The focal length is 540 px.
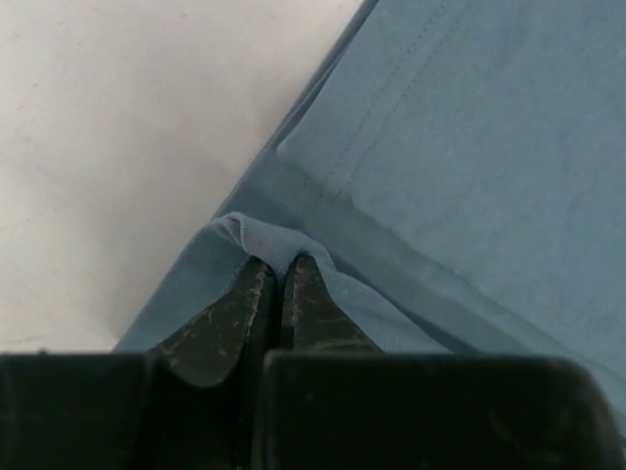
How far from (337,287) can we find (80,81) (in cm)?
10.4

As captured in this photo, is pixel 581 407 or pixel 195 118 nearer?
pixel 581 407

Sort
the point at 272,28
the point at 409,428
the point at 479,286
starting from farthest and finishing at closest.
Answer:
the point at 479,286 → the point at 272,28 → the point at 409,428

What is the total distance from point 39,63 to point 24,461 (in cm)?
16.1

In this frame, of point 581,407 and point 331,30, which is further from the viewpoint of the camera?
point 331,30

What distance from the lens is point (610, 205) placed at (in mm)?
174

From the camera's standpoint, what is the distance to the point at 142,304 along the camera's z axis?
182mm

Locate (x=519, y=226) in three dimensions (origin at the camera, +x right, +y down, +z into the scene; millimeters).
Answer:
(67, -3, 175)

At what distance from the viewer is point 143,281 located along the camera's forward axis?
0.180 meters

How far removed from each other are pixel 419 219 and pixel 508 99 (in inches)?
1.82

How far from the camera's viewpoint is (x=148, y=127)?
167mm

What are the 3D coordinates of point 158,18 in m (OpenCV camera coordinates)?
(-0.047, -0.066, 0.159)

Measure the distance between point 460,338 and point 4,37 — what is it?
0.175 m

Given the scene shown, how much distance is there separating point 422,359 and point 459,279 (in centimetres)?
15.0

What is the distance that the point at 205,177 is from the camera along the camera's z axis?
17.1cm

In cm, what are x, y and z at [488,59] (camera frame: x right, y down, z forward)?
(5.4, -5.4, 16.3)

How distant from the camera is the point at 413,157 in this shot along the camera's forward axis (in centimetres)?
17.0

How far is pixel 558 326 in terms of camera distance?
0.603ft

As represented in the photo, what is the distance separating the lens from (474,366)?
0.116 feet

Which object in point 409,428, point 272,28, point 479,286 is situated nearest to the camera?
point 409,428

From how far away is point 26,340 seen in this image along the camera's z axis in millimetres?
185

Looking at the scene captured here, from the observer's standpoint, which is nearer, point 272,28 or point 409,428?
point 409,428

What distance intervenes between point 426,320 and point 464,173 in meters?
0.051
